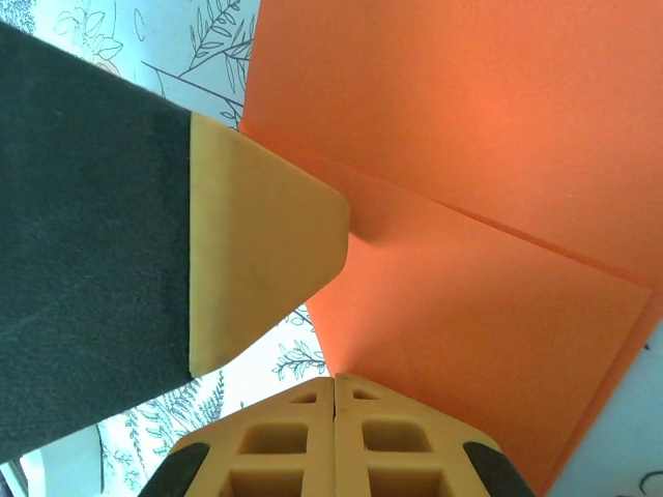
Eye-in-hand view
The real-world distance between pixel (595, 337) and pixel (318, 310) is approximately 2 inches.
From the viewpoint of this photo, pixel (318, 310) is 4 inches away.
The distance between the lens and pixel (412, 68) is 3 inches.
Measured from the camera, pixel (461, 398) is 3 inches away.
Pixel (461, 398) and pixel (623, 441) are 1 inch apart.
